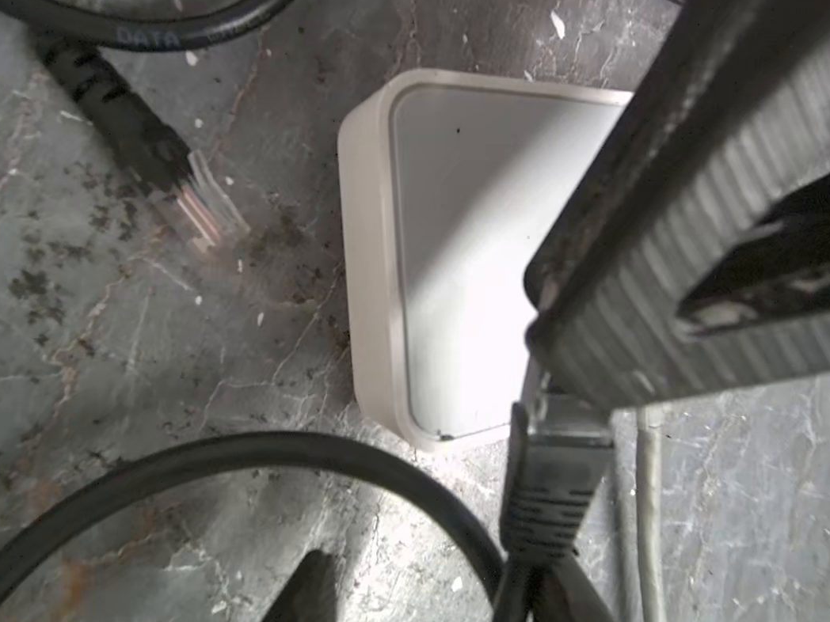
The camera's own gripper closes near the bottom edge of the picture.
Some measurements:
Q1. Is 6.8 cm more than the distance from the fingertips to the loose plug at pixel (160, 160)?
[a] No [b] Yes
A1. a

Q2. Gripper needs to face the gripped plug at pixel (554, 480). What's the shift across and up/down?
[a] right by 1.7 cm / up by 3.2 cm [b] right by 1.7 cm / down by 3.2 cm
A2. a

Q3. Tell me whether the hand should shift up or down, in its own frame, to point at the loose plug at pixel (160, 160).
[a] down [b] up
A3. b

